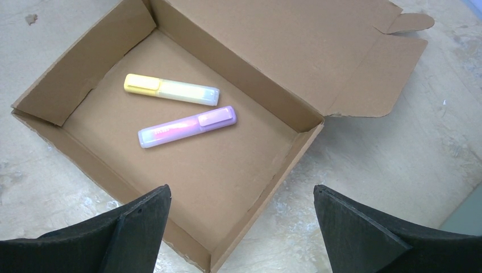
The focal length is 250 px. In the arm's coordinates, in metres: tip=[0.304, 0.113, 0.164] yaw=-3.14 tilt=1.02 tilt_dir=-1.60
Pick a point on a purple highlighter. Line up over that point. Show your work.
Purple highlighter: at (216, 119)
Going straight down, the gripper lands at: (235, 187)
Gap right in the picture ≈ -0.025 m
Gap up in the picture ≈ 0.080 m
Picture right, in the arm's axes = (cos(yaw), sin(yaw)) = (cos(-3.14), sin(-3.14)) = (-1.000, -0.002)
Picture up, in the arm's axes = (-sin(yaw), cos(yaw)) = (0.002, -1.000)
Move = gap right × picture right + gap up × picture up = -0.025 × (-1.000, -0.002) + 0.080 × (0.002, -1.000) = (0.025, -0.080) m
Target = tip + move = (0.304, 0.113) + (0.025, -0.080) = (0.329, 0.033) m
Length of the move = √(0.025² + (-0.080)²) = 0.084 m
Lined up before moving (within 0.02 m)? 0.084 ≥ 0.02, so no
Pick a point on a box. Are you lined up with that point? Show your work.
Box: at (305, 61)
Going straight down, the gripper lands at: (235, 187)
Gap right in the picture ≈ 0.076 m
Gap up in the picture ≈ 0.142 m
Picture right, in the arm's axes = (cos(yaw), sin(yaw)) = (cos(-3.14), sin(-3.14)) = (-1.000, -0.002)
Picture up, in the arm's axes = (-sin(yaw), cos(yaw)) = (0.002, -1.000)
Move = gap right × picture right + gap up × picture up = 0.076 × (-1.000, -0.002) + 0.142 × (0.002, -1.000) = (-0.076, -0.142) m
Target = tip + move = (0.304, 0.113) + (-0.076, -0.142) = (0.228, -0.029) m
Length of the move = √((-0.076)² + (-0.142)²) = 0.161 m
Lined up (within 0.02 m)? 0.161 ≥ 0.02, so no
